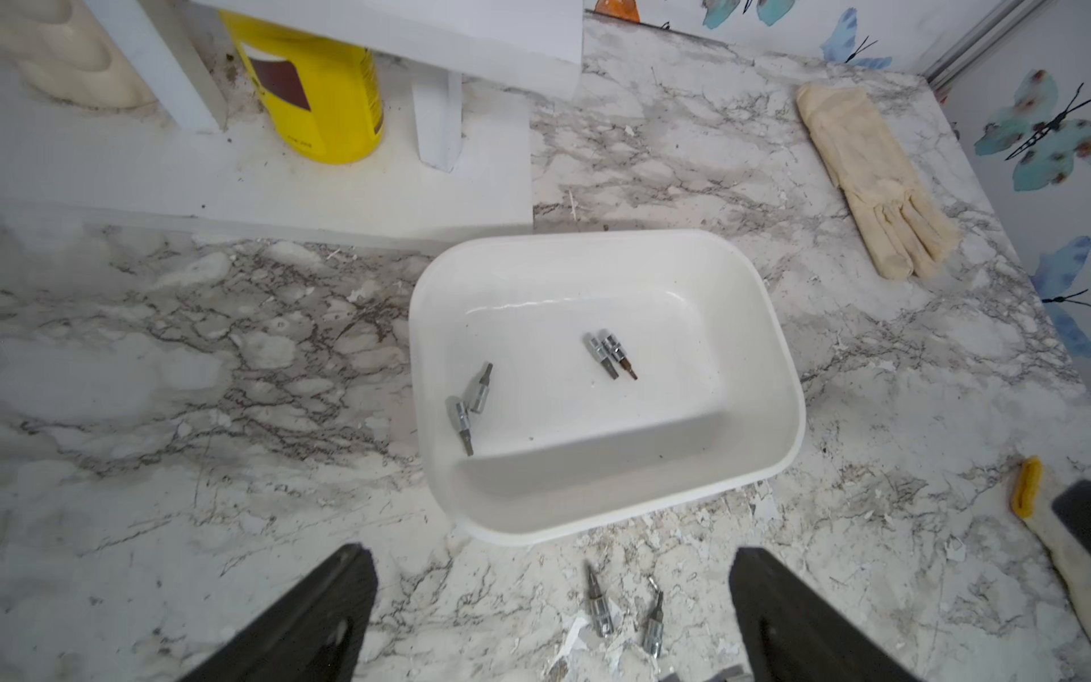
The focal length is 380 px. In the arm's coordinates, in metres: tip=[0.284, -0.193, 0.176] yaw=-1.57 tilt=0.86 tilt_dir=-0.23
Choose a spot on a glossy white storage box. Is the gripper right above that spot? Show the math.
Glossy white storage box: at (592, 450)
Where the gripper would land: (497, 535)
Error right in the image ≈ 0.074 m
Error up in the image ≈ 0.047 m
Image right, in the arm's axes = (cos(yaw), sin(yaw)) = (cos(-1.57), sin(-1.57)) = (0.001, -1.000)
Image up, in the arm's axes = (-sin(yaw), cos(yaw)) = (1.000, 0.001)
Move = error right × image right + error up × image up = 0.074 × (0.001, -1.000) + 0.047 × (1.000, 0.001) = (0.047, -0.074) m
Target = tip + move = (0.284, -0.193) + (0.047, -0.074) = (0.331, -0.267) m
Length of the move = √(0.047² + (-0.074)²) = 0.088 m
Lined up (within 0.02 m)? 0.088 ≥ 0.02, so no
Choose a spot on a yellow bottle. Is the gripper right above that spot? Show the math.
Yellow bottle: at (312, 74)
Where the gripper would land: (497, 535)
Error right in the image ≈ -0.117 m
Error up in the image ≈ 0.222 m
Image right, in the arm's axes = (cos(yaw), sin(yaw)) = (cos(-1.57), sin(-1.57)) = (0.001, -1.000)
Image up, in the arm's axes = (-sin(yaw), cos(yaw)) = (1.000, 0.001)
Move = error right × image right + error up × image up = -0.117 × (0.001, -1.000) + 0.222 × (1.000, 0.001) = (0.222, 0.117) m
Target = tip + move = (0.284, -0.193) + (0.222, 0.117) = (0.506, -0.076) m
Length of the move = √(0.222² + 0.117²) = 0.251 m
Lined up (within 0.02 m)? 0.251 ≥ 0.02, so no
